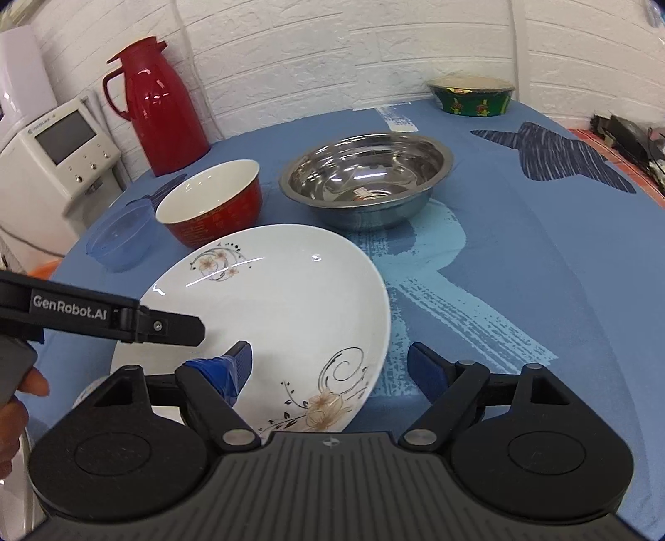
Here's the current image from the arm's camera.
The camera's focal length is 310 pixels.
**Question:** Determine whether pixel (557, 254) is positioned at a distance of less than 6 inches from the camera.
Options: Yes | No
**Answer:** No

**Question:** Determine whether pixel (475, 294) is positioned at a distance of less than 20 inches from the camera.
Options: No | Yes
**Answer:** Yes

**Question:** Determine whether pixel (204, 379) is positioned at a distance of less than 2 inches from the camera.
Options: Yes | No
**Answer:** No

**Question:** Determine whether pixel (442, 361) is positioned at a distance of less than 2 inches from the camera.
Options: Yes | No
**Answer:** No

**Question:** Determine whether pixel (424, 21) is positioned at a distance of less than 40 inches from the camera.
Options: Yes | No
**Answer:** Yes

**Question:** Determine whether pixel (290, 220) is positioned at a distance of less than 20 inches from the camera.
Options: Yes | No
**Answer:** Yes

